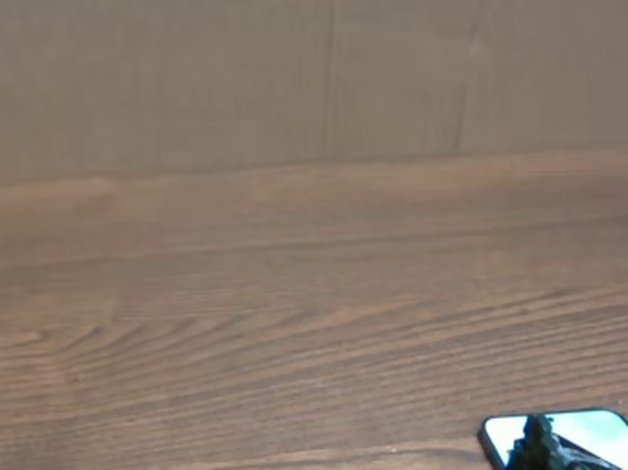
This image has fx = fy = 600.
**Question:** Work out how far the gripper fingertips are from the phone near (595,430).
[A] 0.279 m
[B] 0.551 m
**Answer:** A

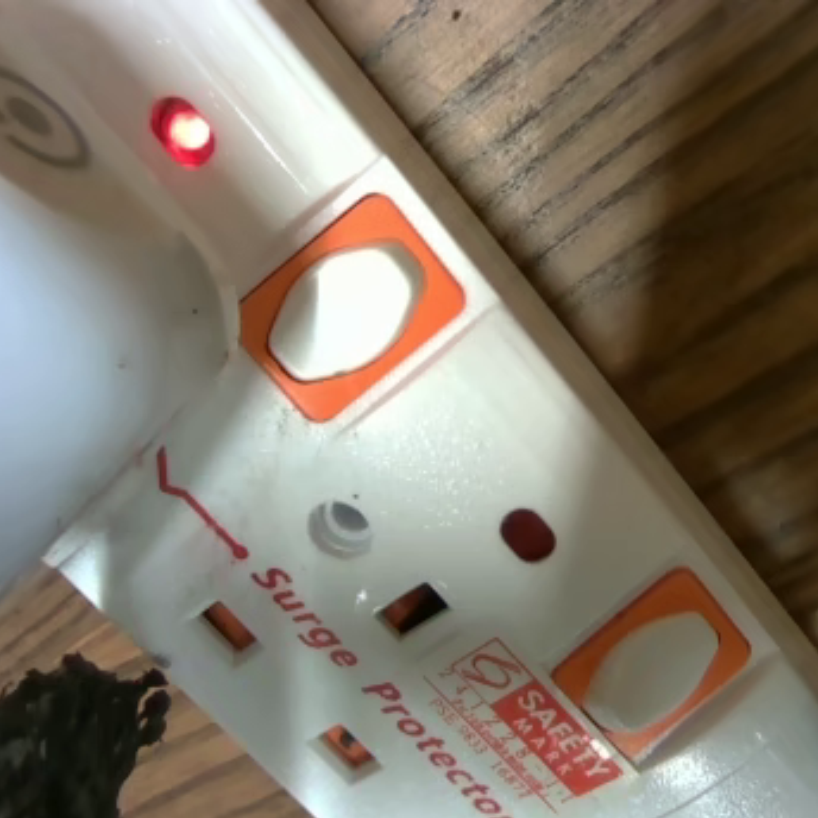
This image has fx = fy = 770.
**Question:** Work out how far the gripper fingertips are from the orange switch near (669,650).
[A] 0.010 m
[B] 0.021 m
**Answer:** B

